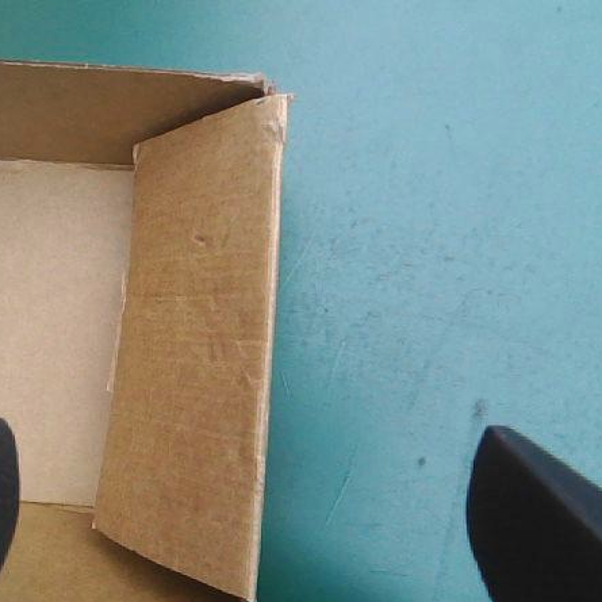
Euclidean distance to the tray at pixel 191,325 from fingertips	153 millimetres.
